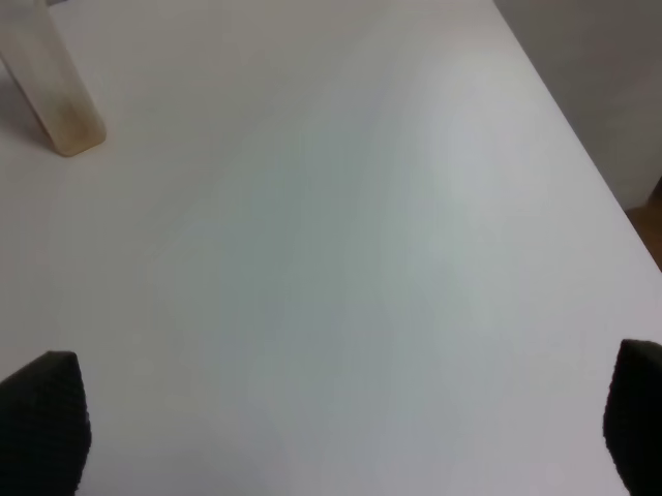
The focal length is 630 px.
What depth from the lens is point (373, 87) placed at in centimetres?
52.0

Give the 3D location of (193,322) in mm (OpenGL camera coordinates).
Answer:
(-82, -44, -373)

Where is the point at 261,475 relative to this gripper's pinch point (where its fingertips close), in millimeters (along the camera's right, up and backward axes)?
(-38, -82, -193)

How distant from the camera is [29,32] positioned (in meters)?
0.408

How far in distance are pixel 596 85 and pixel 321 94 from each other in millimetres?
665

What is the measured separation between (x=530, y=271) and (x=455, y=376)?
9.2 cm

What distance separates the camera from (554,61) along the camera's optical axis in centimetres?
95.1

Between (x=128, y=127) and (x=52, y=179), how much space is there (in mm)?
71

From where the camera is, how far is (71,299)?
0.385 m

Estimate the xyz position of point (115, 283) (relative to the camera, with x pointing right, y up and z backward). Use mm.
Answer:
(-135, -22, -393)

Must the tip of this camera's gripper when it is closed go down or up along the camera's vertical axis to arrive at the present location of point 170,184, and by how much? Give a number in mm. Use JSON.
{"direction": "up", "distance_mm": 76}

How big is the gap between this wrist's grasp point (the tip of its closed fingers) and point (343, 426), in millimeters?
219

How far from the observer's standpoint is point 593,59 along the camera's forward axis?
0.960m

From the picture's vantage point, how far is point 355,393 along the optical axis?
34.2 centimetres

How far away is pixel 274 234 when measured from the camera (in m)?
0.418

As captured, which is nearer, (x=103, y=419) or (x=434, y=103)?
(x=103, y=419)

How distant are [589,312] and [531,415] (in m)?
0.081

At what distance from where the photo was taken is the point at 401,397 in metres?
0.340

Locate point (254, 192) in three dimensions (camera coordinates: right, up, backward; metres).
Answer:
(-0.055, 0.040, -0.443)

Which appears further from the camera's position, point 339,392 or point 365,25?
point 365,25

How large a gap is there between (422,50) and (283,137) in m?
0.164

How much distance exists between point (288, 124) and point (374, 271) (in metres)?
0.158

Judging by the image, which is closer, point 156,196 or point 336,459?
point 336,459

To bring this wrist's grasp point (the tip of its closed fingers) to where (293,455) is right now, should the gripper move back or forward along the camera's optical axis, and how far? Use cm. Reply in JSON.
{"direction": "forward", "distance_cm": 20.0}

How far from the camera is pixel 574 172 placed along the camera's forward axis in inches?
17.83
